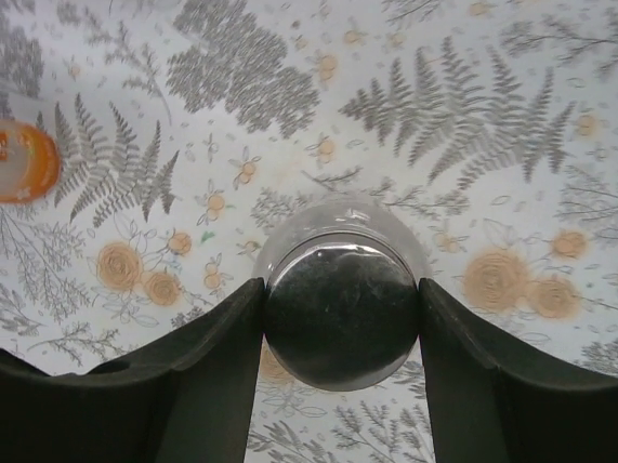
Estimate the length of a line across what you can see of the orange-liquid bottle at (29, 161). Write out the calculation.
Real size ≈ 5.7 cm
Edge pixels: (29, 126), (29, 201)
Size in pixels = 201 − 126 = 75 px
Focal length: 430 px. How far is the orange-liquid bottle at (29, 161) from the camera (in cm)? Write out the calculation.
Distance from the camera = focal length × real size / size in pixels = 430 × 5.7 / 75 = 32.7 cm
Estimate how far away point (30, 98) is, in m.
0.34
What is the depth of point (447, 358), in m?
0.10
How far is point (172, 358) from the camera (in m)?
0.08
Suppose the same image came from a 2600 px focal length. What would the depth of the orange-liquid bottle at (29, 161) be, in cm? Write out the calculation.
Distance from the camera = focal length × real size / size in pixels = 2600 × 5.7 / 75 = 197.6 cm
